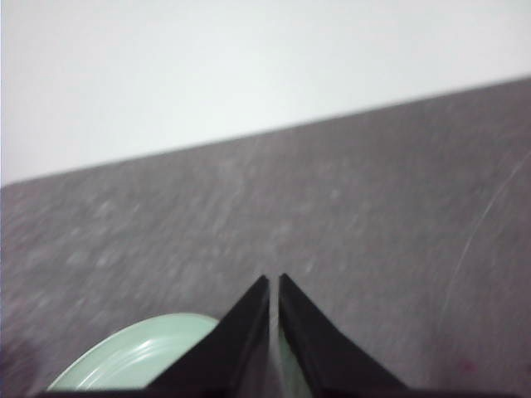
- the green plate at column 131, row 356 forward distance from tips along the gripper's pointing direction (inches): 6.4
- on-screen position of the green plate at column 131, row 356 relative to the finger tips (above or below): below
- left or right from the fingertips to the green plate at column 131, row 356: left
